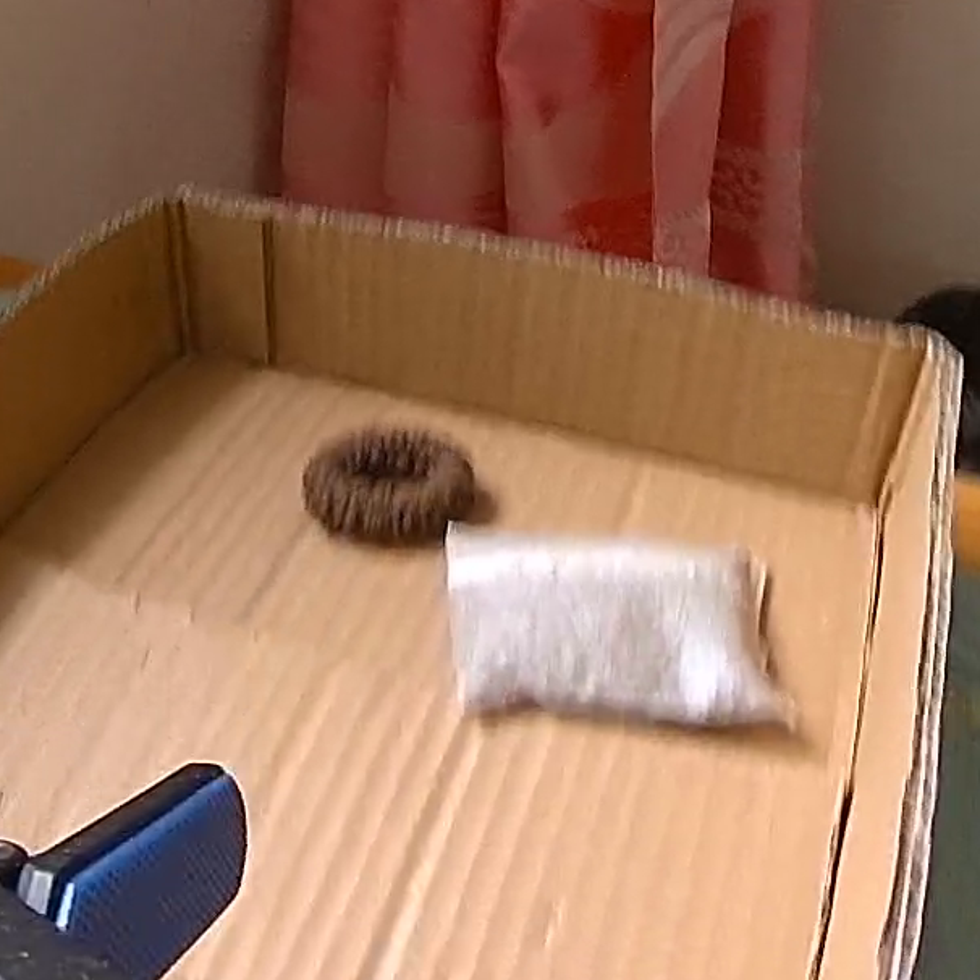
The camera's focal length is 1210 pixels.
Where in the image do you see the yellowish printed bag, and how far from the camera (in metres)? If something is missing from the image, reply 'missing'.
missing
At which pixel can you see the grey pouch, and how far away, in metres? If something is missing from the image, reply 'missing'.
(616, 631), 0.290 meters
